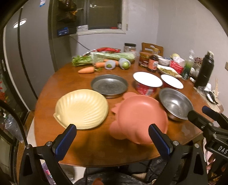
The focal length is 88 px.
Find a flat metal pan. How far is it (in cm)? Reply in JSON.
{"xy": [109, 86], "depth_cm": 33.6}
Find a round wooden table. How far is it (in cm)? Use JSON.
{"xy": [47, 128], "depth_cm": 18.5}
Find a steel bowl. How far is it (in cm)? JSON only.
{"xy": [176, 103], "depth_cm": 26.8}
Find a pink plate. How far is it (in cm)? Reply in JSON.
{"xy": [140, 117], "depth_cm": 22.3}
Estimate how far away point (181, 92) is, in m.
0.261
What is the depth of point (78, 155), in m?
0.149
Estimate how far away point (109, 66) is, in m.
0.449
